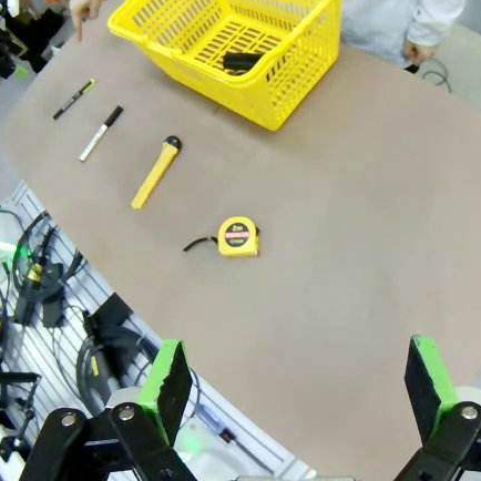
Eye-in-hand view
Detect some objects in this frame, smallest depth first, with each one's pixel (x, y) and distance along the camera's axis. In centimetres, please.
yellow tape measure: [237, 236]; 58.9 cm
black object: [235, 61]; 65.4 cm
yellow utility knife: [172, 144]; 67.8 cm
black object: [114, 311]; 76.6 cm

